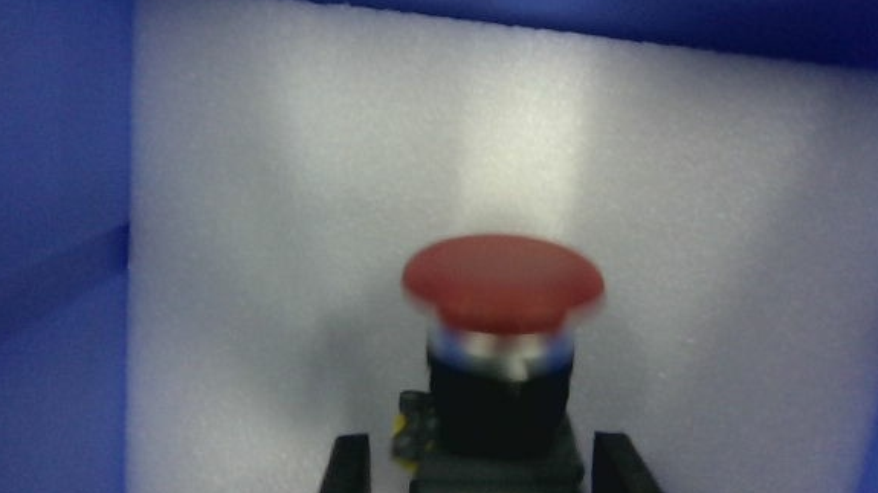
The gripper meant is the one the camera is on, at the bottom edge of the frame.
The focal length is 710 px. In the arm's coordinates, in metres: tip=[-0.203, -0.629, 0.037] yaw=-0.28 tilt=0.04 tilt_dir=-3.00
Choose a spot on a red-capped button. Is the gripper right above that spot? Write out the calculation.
Red-capped button: pixel (497, 284)
Spot straight below the gripper: (479, 475)
Offset right in the image ≈ 0.003 m
Offset up in the image ≈ 0.046 m
Image right, in the arm's axes = (cos(yaw), sin(yaw)) = (cos(-0.28), sin(-0.28)) = (0.961, -0.276)
Image up, in the arm's axes = (-sin(yaw), cos(yaw)) = (0.276, 0.961)
Move = offset right × image right + offset up × image up = 0.003 × (0.961, -0.276) + 0.046 × (0.276, 0.961) = (0.016, 0.043) m
Goal = tip + move = (-0.203, -0.629) + (0.016, 0.043) = (-0.187, -0.586) m
Length of the move = √(0.016² + 0.043²) = 0.046 m
Lined up (within 0.02 m)? 0.046 ≥ 0.02, so no
